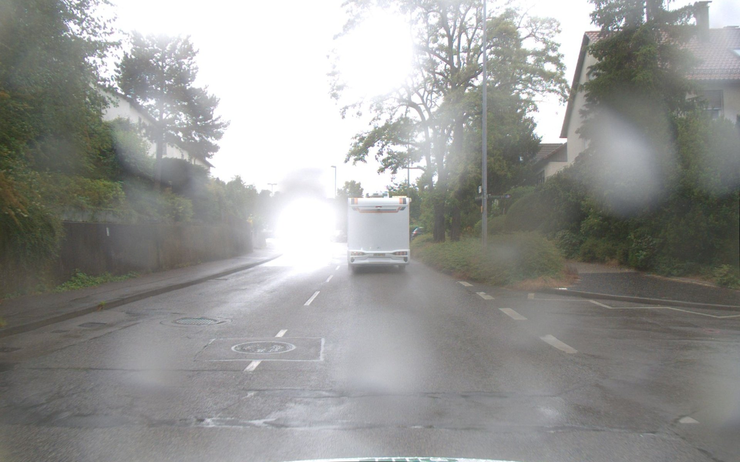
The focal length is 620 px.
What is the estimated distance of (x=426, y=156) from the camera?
32.9 meters

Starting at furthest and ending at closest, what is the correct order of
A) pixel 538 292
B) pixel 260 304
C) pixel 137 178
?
pixel 137 178, pixel 538 292, pixel 260 304

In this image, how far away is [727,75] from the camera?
90.2ft

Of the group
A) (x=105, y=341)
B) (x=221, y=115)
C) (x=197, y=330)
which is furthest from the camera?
(x=221, y=115)

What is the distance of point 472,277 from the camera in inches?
752

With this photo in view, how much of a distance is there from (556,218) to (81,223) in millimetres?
18240

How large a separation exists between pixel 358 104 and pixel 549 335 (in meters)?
25.9

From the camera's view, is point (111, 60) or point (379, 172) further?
point (379, 172)

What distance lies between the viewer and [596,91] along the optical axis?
22.0 meters

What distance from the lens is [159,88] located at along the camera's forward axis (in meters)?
26.7

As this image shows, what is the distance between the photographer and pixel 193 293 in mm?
15342

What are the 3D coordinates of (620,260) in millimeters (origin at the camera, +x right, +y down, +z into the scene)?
(8365, 1068, 21305)

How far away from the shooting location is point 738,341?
9065 millimetres

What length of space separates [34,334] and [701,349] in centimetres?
954

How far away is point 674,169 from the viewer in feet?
57.9

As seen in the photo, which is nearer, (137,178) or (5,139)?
(5,139)

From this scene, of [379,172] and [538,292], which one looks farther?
[379,172]

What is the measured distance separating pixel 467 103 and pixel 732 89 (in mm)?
12235

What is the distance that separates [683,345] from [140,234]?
16171 mm

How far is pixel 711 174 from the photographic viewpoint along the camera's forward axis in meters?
16.9

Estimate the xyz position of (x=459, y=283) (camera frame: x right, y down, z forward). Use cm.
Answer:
(236, 151, 1760)

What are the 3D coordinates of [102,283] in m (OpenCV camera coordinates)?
(-7.20, 1.41, 16.39)

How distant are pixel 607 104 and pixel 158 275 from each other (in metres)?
17.6
